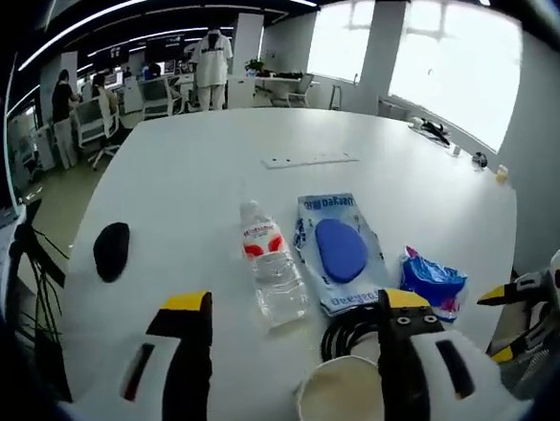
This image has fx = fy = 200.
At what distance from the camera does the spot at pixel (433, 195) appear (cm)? 46.3 cm
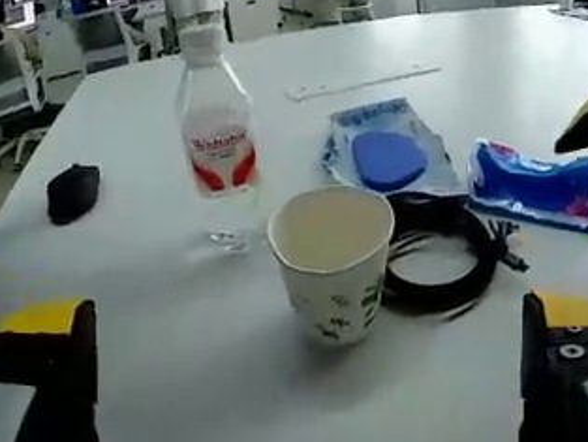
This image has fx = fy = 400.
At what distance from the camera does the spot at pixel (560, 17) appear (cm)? 108.6 cm
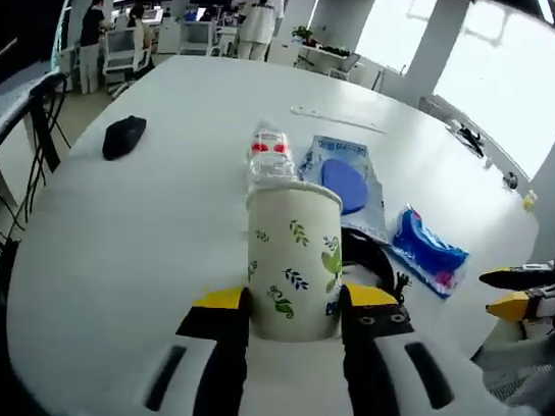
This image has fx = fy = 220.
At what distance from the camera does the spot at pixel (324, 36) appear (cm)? 441.5 cm
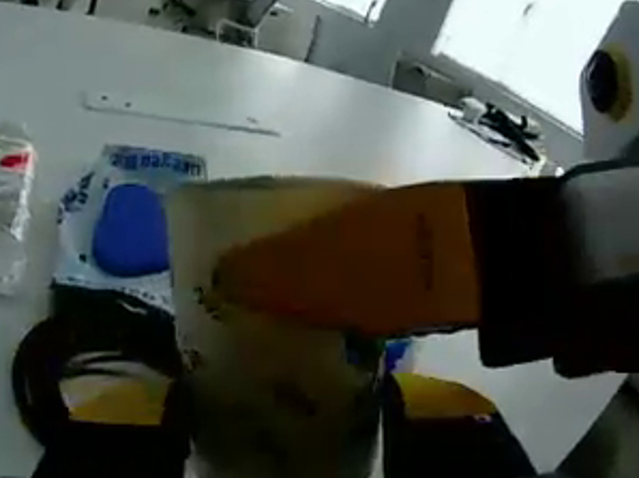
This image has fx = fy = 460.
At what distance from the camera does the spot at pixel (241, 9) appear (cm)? 326.3 cm
